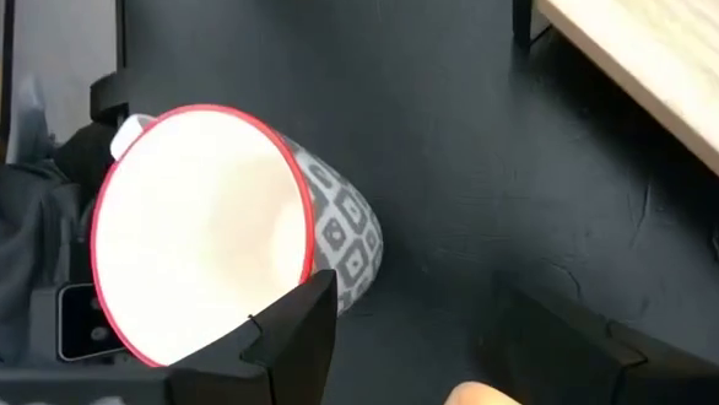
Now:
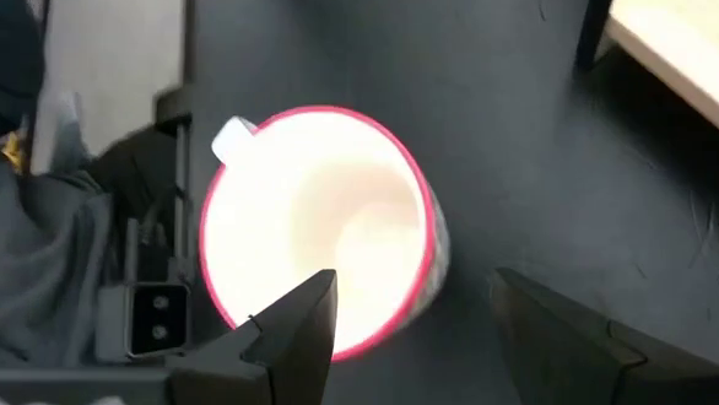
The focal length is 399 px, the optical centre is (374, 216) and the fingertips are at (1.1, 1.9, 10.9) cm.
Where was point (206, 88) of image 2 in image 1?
[142, 75]
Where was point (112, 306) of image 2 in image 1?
[43, 308]
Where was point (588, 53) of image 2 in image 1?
[524, 28]
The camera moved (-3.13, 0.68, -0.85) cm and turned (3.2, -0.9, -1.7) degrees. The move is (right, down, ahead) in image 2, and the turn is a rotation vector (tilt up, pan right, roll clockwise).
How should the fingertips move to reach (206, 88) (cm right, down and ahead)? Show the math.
Same point in image 1: (142, 75)
Lens distortion: small
Corrected for the turn = (142, 75) rotated by (-3.2, 0.9, 1.7) degrees = (158, 94)
Shift in x = 158 − 206 = -48 px
Pixels from centre = 158 − 374 = -216 px
Depth = (focal length × move right − pixels from centre × move ahead) / shift = (399 × (-3.13) − (-216) × (-0.85)) / (-48) = (-1248.87 − 183.6) / (-48) = -1432.47 / (-48) = 29.8 cm
Right of the camera = (x − centre x) × depth / focal length = (206 − 374) × 29.8 / 399 = -12.5 cm
Down from the camera = (y − centre y) × depth / focal length = (88 − 216) × 29.8 / 399 = -9.6 cm
Offset = (right, down, depth) − fingertips = (-12.5, -9.6, 29.8) − (1.1, 1.9, 10.9) = (-13.6, -11.5, 18.9) cm
Between the fingers? no
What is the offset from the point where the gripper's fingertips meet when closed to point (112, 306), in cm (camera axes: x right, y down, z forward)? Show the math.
Same point in image 1: (43, 308)
Lens distortion: small
Corrected for the turn = (43, 308) rotated by (-3.2, 0.9, 1.7) degrees = (46, 321)
Shift in x = 46 − 112 = -66 px
Pixels from centre = 46 − 374 = -328 px
Depth = (focal length × move right − pixels from centre × move ahead) / shift = (399 × (-3.13) − (-328) × (-0.85)) / (-66) = (-1248.87 − 278.8) / (-66) = -1527.67 / (-66) = 23.1 cm
Right of the camera ≈ -15.4 cm
Down from the camera ≈ 5.3 cm
Offset = (right, down, depth) − fingertips = (-15.4, 5.3, 23.1) − (1.1, 1.9, 10.9) = (-16.5, 3.4, 12.2) cm
Between the fingers? no
